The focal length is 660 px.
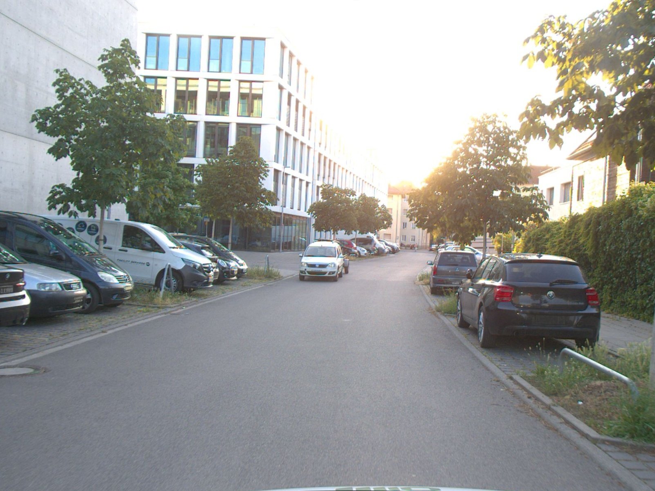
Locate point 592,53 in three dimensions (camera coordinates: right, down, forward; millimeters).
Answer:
(2312, -1593, 5668)

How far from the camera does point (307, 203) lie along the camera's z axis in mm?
68198

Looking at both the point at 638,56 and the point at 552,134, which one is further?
the point at 552,134

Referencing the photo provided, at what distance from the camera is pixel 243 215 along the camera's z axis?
28249 millimetres

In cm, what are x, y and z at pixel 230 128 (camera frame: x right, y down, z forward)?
(-807, -930, 5541)

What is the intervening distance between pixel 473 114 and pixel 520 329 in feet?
25.6

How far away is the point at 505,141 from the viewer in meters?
16.2

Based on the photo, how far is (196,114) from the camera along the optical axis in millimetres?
55225

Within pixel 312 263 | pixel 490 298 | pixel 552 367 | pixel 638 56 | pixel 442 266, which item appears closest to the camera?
pixel 638 56

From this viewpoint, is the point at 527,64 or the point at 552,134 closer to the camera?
the point at 552,134

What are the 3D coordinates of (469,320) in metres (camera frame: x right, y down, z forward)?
(2.65, 1.34, 12.25)

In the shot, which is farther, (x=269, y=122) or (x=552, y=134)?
(x=269, y=122)

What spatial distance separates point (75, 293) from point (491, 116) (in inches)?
408

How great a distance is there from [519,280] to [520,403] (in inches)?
131

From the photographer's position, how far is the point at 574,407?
6.21 m

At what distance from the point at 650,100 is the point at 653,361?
3.07m

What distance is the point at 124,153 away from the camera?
16111 mm

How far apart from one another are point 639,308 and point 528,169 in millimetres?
4093

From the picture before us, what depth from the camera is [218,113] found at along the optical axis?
183 feet

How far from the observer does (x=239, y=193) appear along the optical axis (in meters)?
27.6

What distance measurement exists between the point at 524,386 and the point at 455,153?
367 inches

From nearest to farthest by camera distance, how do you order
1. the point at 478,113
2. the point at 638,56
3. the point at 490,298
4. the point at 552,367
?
the point at 638,56
the point at 552,367
the point at 490,298
the point at 478,113

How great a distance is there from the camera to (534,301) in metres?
9.52
